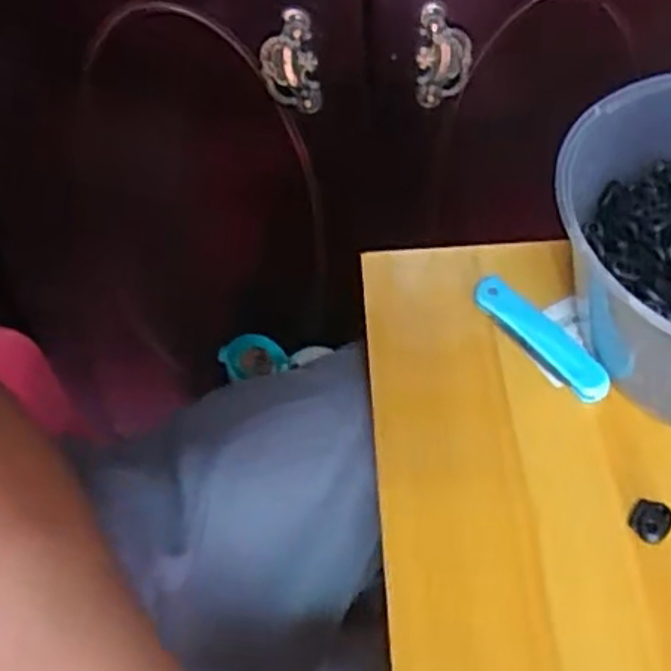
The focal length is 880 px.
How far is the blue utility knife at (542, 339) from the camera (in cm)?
50.6
